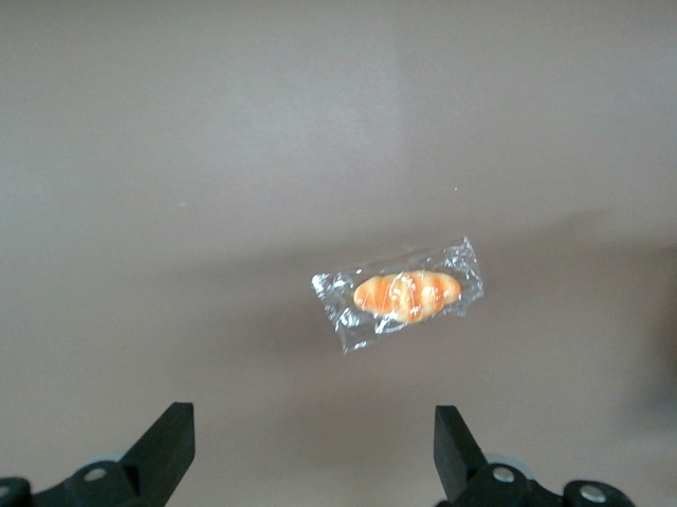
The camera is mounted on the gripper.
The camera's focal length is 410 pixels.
How far is it from pixel [128, 255] over to the wrapped bread at [407, 295]? Roughly is fine. 35 cm
Estimate the camera's range to pixel [94, 69]. Roughly is fine. 47 cm
How far is the wrapped bread at [407, 295] from me, looking through this camera? Roughly is fine. 51 cm
Let me know whether pixel [206, 408] is farther from the camera than 92 cm. (yes/no) no
Can you tell me whether pixel [352, 51] or pixel [528, 310] is closer to the camera? pixel [352, 51]
How much distance lies between pixel [531, 277] and pixel [557, 223], point to point? Roughly is fine. 8 cm
what depth is pixel [128, 255] at
Roughly is fine. 51 cm
